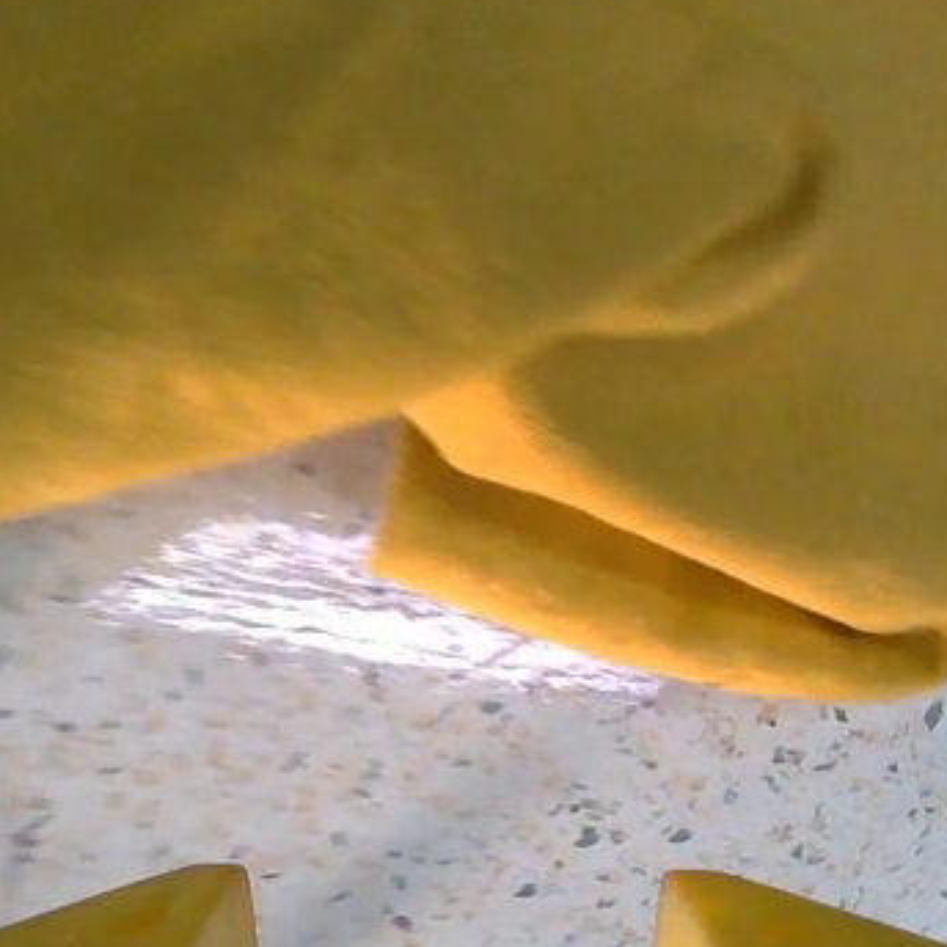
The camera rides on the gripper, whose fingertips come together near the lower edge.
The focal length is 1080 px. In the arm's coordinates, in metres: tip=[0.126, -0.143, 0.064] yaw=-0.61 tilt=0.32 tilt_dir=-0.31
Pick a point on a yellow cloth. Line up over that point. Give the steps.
Yellow cloth: at (813, 246)
Where the gripper would land: (329, 641)
Gap right in the image ≈ 0.050 m
Gap up in the image ≈ 0.052 m
Image right, in the arm's axes = (cos(yaw), sin(yaw)) = (cos(-0.61), sin(-0.61)) = (0.820, -0.573)
Image up, in the arm's axes = (-sin(yaw), cos(yaw)) = (0.573, 0.820)
Move = gap right * image right + gap up * image up = 0.050 * (0.820, -0.573) + 0.052 * (0.573, 0.820) = (0.071, 0.014) m
Target = tip + move = (0.126, -0.143) + (0.071, 0.014) = (0.197, -0.129) m
Distance to move = sqrt(0.071^2 + 0.014^2) = 0.072 m
Already lined up (within 0.02 m)? 0.072 >= 0.02, so no
